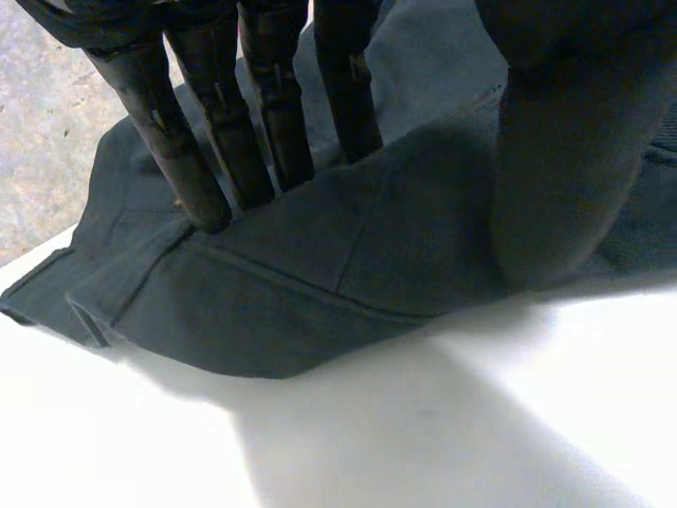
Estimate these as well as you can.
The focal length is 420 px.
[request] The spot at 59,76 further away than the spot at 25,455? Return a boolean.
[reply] True
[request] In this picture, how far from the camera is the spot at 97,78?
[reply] 51.8 cm.
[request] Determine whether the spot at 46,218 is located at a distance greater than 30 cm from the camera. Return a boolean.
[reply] True
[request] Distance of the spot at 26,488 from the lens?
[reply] 21.9 cm.
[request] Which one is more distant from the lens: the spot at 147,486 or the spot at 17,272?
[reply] The spot at 17,272.
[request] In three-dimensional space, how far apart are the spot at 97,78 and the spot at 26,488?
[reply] 47.9 cm.
